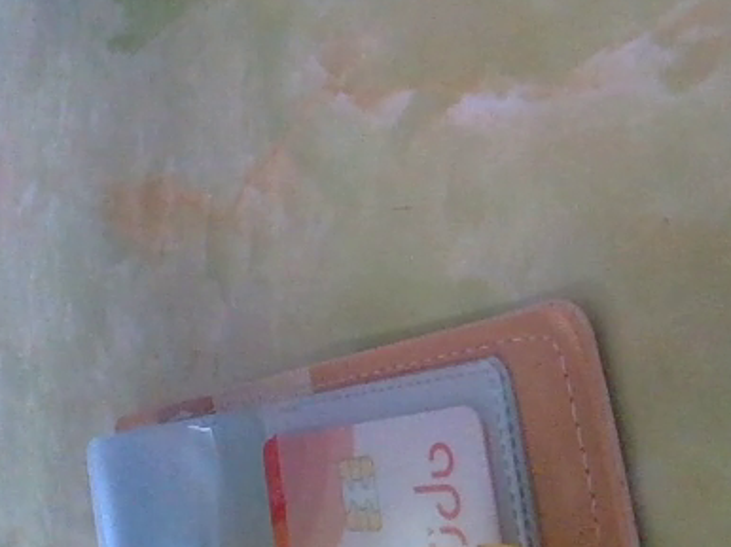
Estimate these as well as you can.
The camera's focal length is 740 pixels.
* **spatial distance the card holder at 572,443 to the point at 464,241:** 33 mm
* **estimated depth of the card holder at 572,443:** 89 mm
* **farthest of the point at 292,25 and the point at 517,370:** The point at 292,25
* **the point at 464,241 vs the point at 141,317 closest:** The point at 464,241
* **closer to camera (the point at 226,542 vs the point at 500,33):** The point at 500,33
